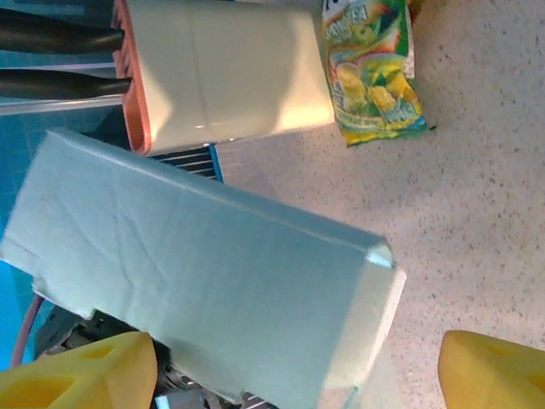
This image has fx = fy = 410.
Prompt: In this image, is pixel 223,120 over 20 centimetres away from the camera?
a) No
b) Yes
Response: b

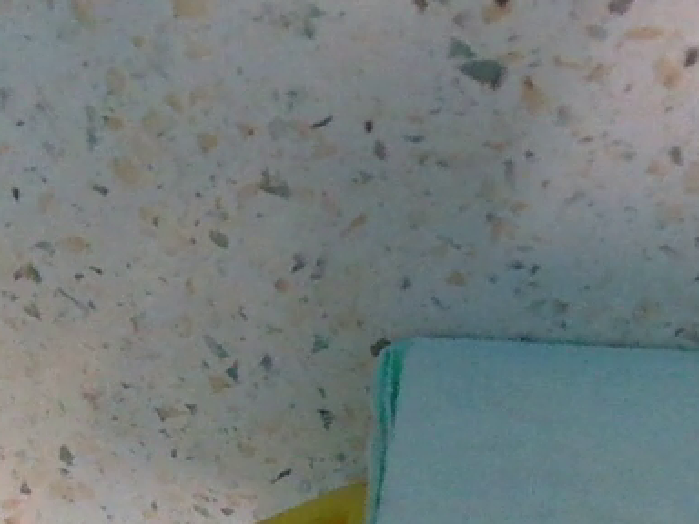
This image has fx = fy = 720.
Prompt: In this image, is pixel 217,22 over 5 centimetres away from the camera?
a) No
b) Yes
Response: b

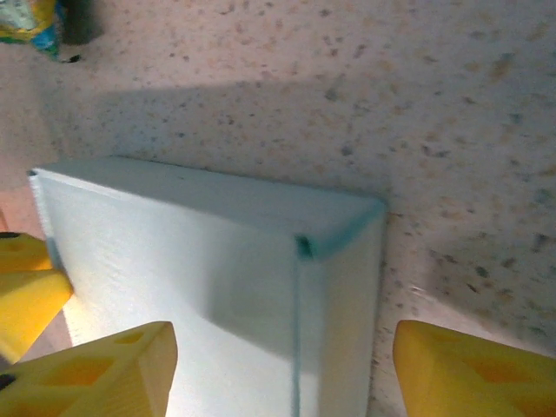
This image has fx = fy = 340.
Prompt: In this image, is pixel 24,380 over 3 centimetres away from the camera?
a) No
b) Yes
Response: b

